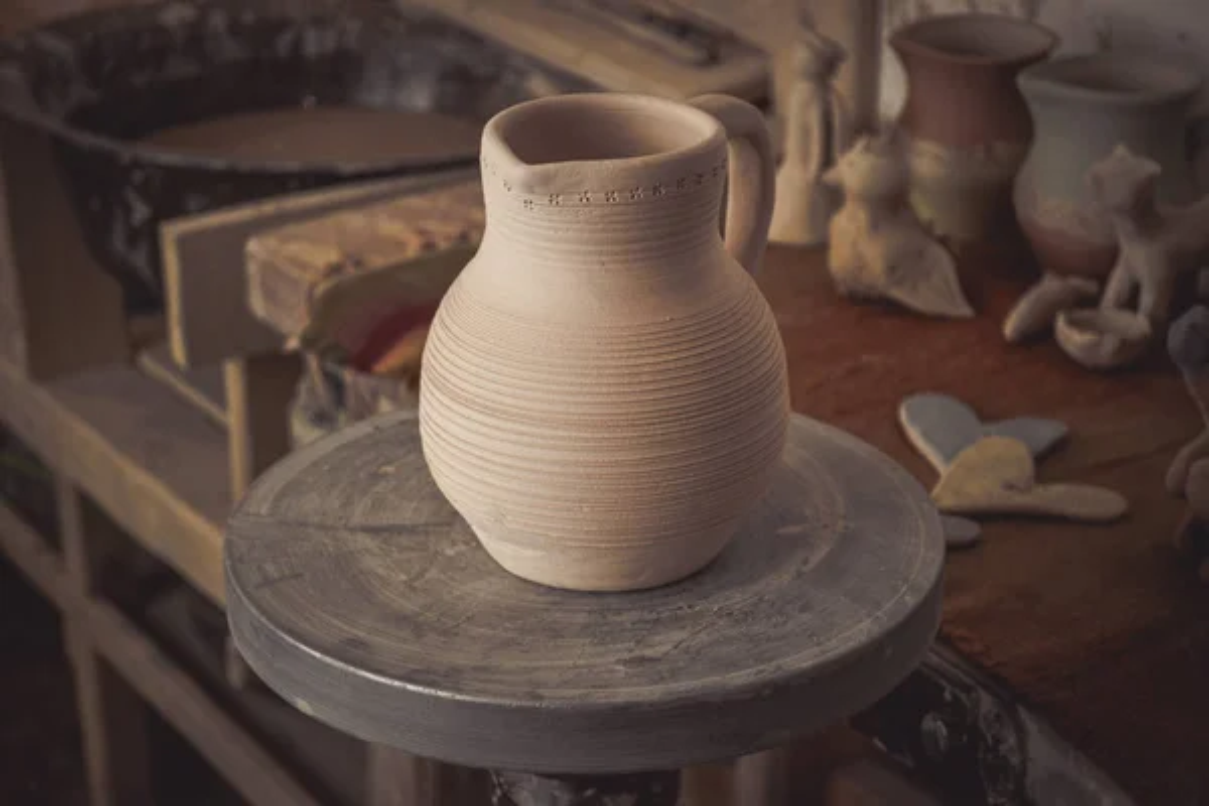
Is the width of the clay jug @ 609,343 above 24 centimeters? nope
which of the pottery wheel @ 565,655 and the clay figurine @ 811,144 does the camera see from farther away clay figurine
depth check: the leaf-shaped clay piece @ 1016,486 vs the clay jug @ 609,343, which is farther leaf-shaped clay piece
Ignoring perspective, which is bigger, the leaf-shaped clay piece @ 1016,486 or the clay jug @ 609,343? clay jug
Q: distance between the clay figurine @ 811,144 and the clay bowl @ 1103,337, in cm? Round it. 24
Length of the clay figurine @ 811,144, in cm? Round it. 12
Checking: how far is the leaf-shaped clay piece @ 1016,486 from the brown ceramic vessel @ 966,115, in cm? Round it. 30
